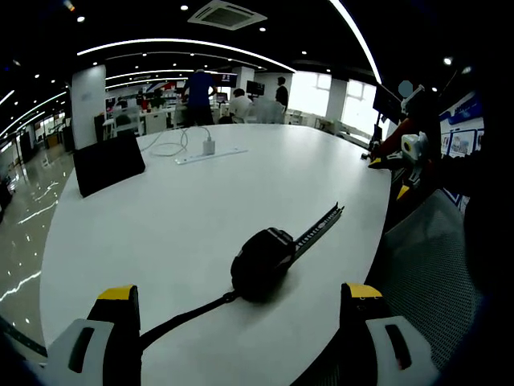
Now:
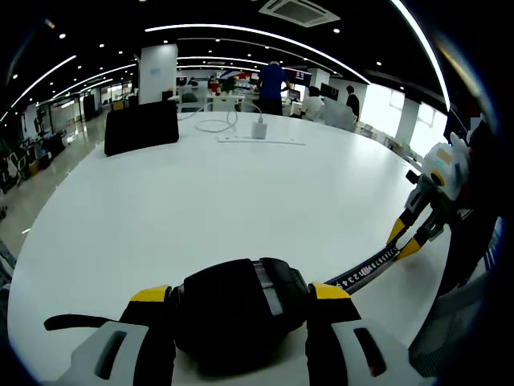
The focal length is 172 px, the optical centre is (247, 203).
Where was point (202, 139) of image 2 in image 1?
[164, 164]
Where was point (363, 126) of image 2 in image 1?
[292, 113]
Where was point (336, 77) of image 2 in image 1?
[261, 71]
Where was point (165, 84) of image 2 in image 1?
[96, 109]
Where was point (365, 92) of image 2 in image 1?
[291, 80]
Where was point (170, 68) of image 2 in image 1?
[100, 91]
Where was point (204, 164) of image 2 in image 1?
[180, 187]
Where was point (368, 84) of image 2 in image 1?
[293, 73]
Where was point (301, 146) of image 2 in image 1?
[245, 153]
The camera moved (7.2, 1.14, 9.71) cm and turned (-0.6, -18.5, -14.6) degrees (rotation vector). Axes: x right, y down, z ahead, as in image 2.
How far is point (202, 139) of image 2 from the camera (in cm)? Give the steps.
Match in image 1: (164, 164)
Lens distortion: too large to triangulate
Depth by eye ≈ 46.5 cm
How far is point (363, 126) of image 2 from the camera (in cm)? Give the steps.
Match in image 1: (292, 113)
Lens distortion: too large to triangulate
Depth by eye ≈ 425.2 cm
